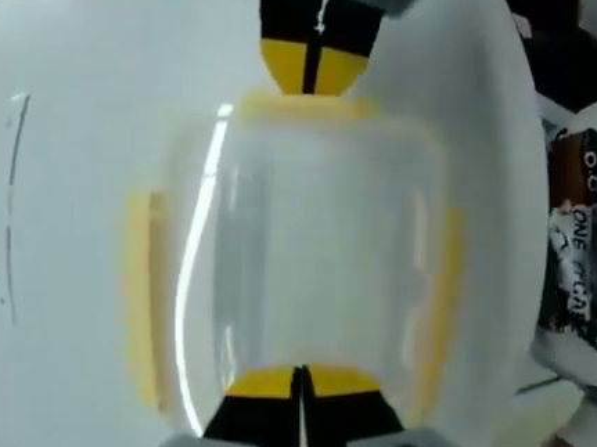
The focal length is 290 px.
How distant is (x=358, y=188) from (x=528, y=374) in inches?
9.57

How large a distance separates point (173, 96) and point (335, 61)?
0.16m

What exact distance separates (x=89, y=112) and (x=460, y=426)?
455 millimetres

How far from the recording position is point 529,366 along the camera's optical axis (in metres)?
0.18

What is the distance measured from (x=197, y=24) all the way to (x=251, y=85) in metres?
0.09

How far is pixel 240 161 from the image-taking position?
0.662 feet

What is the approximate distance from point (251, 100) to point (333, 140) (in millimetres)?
68

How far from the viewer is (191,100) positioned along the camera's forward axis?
20.6cm

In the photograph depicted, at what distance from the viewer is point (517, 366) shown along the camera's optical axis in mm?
184

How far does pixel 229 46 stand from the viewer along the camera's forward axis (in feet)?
0.67

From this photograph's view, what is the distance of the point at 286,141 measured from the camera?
20.0 cm

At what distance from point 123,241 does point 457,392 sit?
30.4 centimetres

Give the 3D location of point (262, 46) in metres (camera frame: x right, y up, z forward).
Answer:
(-0.015, 0.076, 0.108)

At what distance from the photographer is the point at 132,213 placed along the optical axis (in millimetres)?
207

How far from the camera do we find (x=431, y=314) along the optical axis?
0.626ft

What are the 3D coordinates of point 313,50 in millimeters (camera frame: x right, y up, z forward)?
(6, 73, 108)

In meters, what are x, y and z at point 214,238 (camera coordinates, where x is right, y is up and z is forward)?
(-0.060, -0.011, 0.202)

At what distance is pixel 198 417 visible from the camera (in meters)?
0.20
